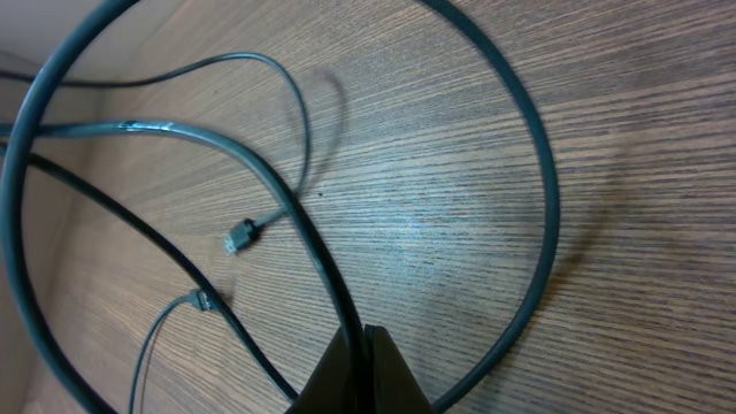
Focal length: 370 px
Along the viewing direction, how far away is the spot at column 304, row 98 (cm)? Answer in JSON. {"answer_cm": 22}
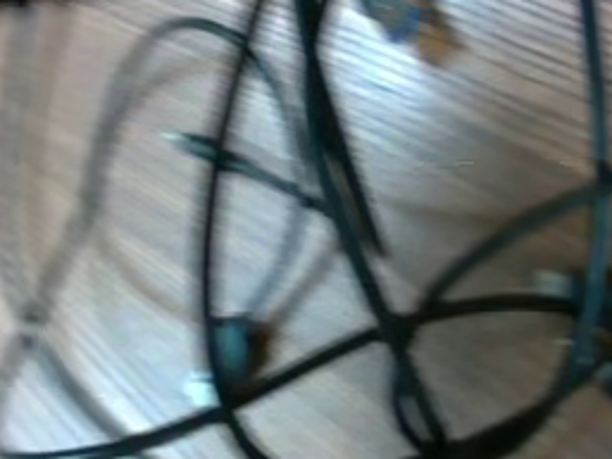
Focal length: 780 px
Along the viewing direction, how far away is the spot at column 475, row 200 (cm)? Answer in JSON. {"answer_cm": 20}
